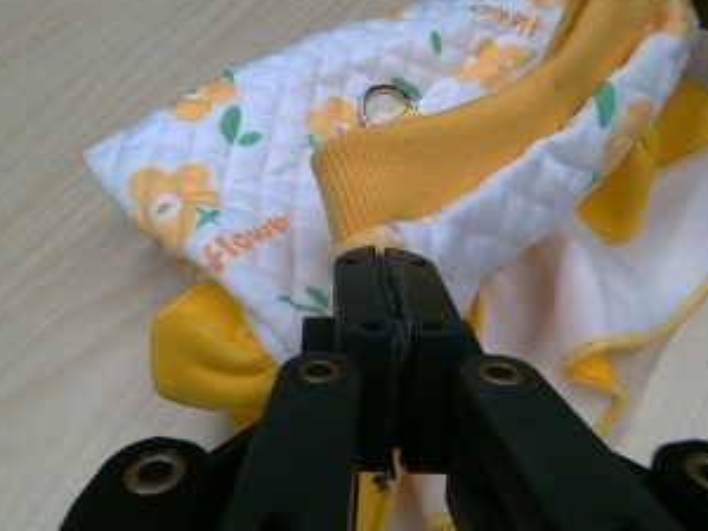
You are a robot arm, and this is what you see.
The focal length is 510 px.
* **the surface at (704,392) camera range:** 15.5 centimeters.
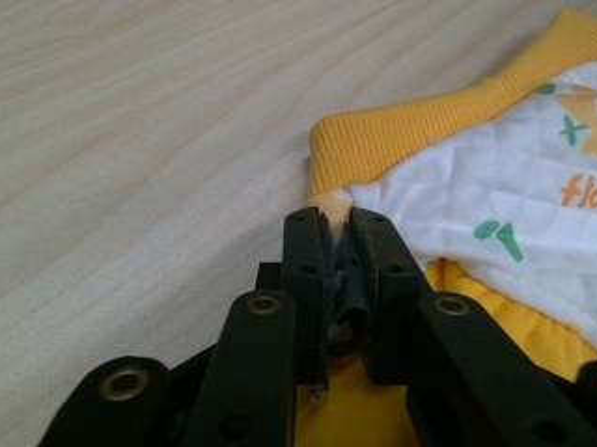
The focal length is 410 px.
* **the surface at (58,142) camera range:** 12.0 centimeters.
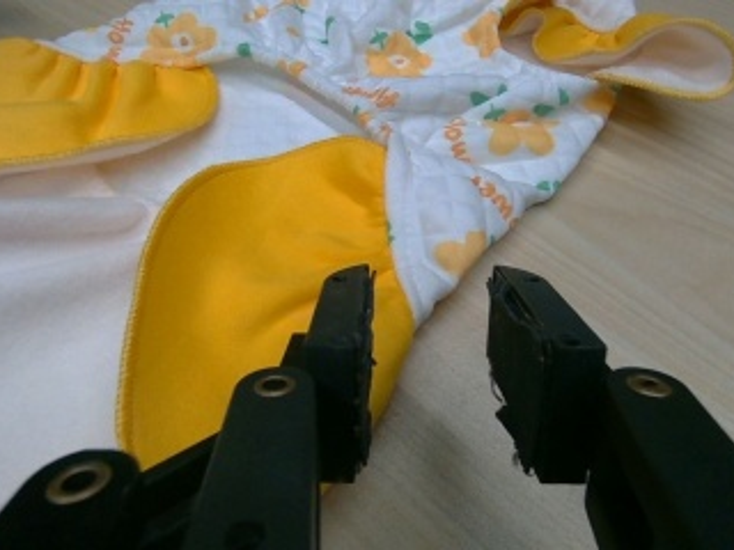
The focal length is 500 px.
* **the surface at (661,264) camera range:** 15.8 centimeters.
